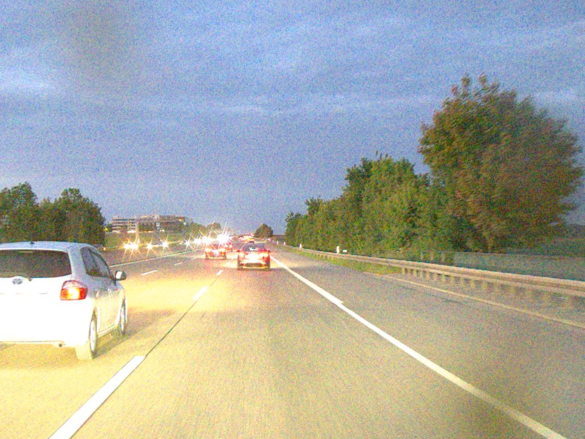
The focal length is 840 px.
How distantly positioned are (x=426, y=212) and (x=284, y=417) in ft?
133

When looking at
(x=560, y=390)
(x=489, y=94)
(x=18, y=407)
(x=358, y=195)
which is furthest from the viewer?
(x=358, y=195)

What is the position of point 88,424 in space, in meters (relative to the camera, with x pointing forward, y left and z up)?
(7.01, 1.72, -1.64)

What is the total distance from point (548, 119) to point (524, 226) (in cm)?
481

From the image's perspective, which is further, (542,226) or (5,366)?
(542,226)

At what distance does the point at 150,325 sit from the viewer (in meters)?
15.6

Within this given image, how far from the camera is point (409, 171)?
203 ft

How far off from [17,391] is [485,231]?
32203 millimetres

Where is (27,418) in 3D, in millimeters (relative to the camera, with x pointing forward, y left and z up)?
(7219, 2296, -1645)

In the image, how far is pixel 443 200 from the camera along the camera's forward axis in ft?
144

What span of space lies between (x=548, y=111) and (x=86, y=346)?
35.3 meters

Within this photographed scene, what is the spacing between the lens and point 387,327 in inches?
610

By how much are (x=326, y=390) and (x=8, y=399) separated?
322 centimetres

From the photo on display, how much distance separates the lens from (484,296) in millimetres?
22526

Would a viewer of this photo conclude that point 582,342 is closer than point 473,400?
No

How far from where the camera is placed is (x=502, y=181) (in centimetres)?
3768

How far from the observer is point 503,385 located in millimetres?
9166

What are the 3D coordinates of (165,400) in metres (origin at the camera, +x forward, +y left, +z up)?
(8.09, 1.23, -1.67)

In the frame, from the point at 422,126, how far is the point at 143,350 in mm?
32885

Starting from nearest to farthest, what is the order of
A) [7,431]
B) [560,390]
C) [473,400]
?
[7,431], [473,400], [560,390]

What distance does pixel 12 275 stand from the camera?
30.1ft

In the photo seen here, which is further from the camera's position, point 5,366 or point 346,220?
point 346,220

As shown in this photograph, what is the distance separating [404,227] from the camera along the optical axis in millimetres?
56424
